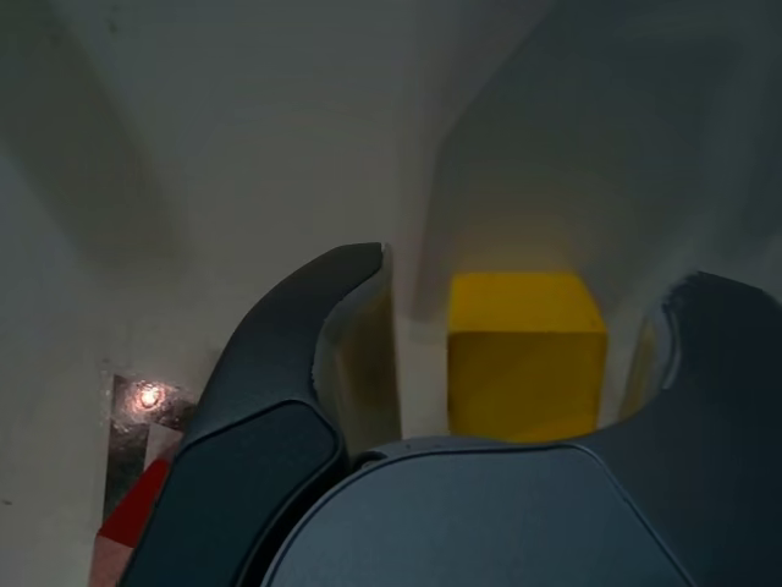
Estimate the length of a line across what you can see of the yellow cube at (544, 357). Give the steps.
Actual size ≈ 4.0 cm
Endpoints: (447, 357), (605, 357)
Apparent size = 605 - 447 = 158 px
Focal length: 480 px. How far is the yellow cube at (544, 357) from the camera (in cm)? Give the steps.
Distance from the camera = focal length × actual size / apparent size = 480 × 4.0 / 158 = 12.2 cm
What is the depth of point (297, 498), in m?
0.06
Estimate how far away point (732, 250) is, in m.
0.14
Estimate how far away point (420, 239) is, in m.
0.15
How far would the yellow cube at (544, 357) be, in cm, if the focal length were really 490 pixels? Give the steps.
Distance from the camera = focal length × actual size / apparent size = 490 × 4.0 / 158 = 12.4 cm
